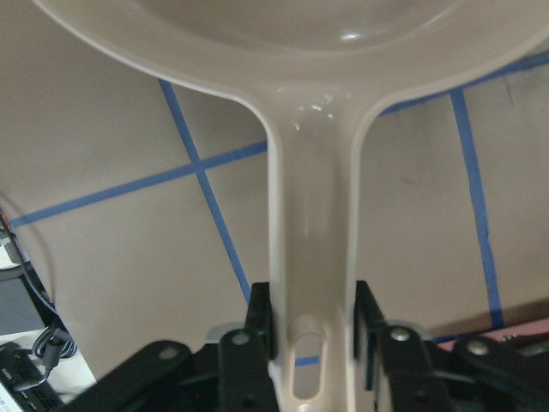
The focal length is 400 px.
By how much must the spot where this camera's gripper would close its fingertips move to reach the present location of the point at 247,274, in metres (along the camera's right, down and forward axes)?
(-0.051, 0.041, 0.300)

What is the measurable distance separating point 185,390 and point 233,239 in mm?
345

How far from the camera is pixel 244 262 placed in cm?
45.4

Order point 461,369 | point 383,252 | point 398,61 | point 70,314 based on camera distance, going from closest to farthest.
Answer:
1. point 461,369
2. point 398,61
3. point 383,252
4. point 70,314

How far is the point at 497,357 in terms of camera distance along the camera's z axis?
100mm

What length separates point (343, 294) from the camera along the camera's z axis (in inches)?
5.77

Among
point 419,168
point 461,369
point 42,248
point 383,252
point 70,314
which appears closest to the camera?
point 461,369

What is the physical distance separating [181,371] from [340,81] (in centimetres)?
11.1

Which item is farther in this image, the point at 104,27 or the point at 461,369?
the point at 104,27

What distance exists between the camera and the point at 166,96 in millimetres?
388

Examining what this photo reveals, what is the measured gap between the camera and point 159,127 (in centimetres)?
40.3

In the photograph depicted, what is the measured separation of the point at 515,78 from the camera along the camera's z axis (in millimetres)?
334

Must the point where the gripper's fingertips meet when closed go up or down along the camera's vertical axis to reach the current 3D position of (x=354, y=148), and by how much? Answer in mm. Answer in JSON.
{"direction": "up", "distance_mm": 58}

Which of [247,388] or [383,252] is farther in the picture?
[383,252]

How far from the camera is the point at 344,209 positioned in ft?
0.471

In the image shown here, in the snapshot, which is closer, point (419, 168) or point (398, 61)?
point (398, 61)

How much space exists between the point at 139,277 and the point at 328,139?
397mm

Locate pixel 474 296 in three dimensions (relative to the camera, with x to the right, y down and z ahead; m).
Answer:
(0.195, 0.092, 0.404)

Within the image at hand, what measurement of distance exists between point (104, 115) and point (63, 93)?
44mm

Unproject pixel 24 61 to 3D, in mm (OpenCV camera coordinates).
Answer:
(-253, -141, 392)

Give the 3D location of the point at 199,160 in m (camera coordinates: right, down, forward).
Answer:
(-0.084, -0.045, 0.409)

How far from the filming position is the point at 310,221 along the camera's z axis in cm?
14.7

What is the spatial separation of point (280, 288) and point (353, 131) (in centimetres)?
6.1

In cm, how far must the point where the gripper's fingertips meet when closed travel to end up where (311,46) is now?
11.1

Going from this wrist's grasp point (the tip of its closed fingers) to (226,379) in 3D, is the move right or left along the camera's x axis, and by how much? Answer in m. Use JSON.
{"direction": "left", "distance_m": 0.024}

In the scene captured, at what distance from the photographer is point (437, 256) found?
394mm

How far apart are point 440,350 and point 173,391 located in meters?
0.073
